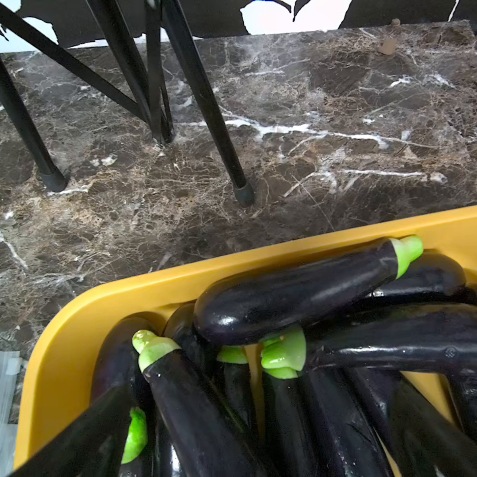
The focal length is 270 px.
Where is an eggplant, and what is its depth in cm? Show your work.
Pixel: (248, 307)
Edge pixels: (195, 321), (406, 269)
Size in the image = √((406 − 195)² + (321 − 269)²) = 217 px
Actual size ≈ 14.3 cm
Depth = focal length × actual size ÷ size in the image = 270 × 14.3 ÷ 217 = 17.8 cm
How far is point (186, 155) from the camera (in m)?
0.292
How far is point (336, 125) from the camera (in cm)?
30.1
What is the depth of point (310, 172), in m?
0.282
